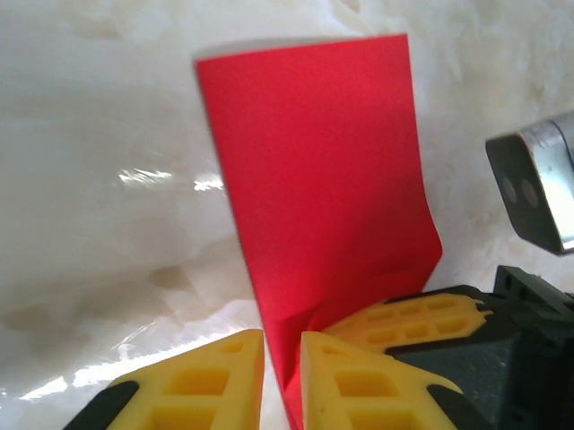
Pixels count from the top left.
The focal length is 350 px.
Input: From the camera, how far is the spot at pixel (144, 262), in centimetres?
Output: about 10.4 centimetres
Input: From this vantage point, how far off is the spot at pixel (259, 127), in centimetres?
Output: about 11.7 centimetres
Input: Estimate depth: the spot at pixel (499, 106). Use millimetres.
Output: about 190 millimetres
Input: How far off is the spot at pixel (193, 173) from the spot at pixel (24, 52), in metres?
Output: about 0.049 metres
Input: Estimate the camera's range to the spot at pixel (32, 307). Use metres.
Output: about 0.091 metres
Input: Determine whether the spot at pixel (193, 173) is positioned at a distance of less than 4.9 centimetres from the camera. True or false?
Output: false
